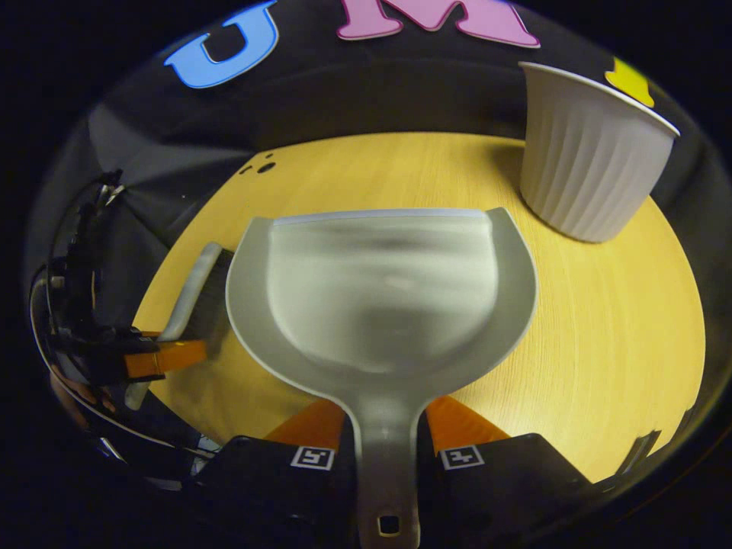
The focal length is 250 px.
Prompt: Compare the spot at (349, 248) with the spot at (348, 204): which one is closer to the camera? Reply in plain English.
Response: Looks like the spot at (349, 248).

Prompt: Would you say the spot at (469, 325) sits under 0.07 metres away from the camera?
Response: no

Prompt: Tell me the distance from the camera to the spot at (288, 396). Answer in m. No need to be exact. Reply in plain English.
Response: 0.20 metres from the camera.

